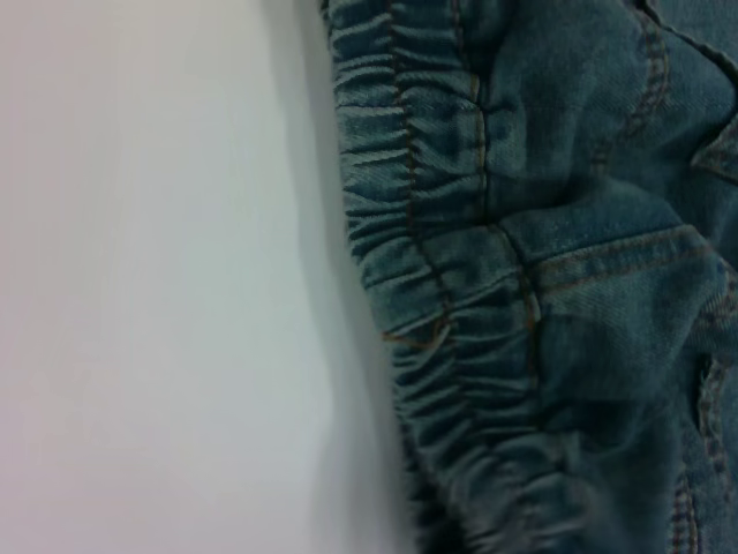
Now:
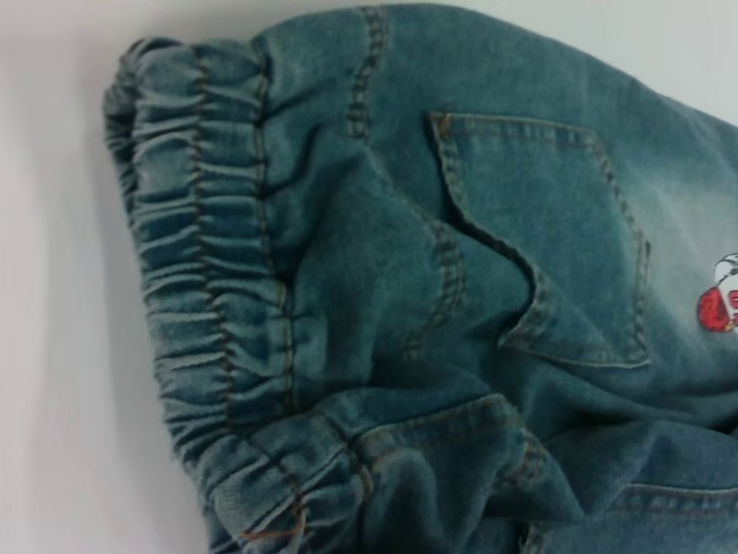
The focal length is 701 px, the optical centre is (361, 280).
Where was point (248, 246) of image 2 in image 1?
[441, 37]
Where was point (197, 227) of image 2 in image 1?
[390, 16]
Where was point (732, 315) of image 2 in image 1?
out of view
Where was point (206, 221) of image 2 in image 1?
[399, 9]
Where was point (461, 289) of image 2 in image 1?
[665, 88]
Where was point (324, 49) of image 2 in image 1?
out of view
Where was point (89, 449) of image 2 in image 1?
[293, 236]
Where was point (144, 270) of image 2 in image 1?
[336, 60]
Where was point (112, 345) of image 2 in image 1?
[308, 137]
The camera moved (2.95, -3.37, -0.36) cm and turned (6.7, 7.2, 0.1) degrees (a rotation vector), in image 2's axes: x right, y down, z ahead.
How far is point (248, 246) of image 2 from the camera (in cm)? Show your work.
Match in image 1: (441, 37)
Lens distortion: small
Corrected for the turn = (441, 37) rotated by (-6.7, -7.2, -0.1) degrees = (351, 127)
Disparity in y = 127 - 246 = -119 px
Pixels from centre = 127 - 280 = -153 px
Depth = (focal length * move down - pixels from centre * move ahead) / disparity = (701 * (-3.37) - (-153) * (-0.36)) / (-119) = (-2362.37 - 55.08) / (-119) = -2417.45 / (-119) = 20.3 cm
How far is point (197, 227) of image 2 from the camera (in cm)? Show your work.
Match in image 1: (390, 16)
Lens distortion: small
Corrected for the turn = (390, 16) rotated by (-6.7, -7.2, -0.1) degrees = (302, 106)
Disparity in y = 106 - 227 = -121 px
Pixels from centre = 106 - 280 = -174 px
Depth = (focal length * move down - pixels from centre * move ahead) / disparity = (701 * (-3.37) - (-174) * (-0.36)) / (-121) = (-2362.37 - 62.64) / (-121) = -2425.01 / (-121) = 20.0 cm
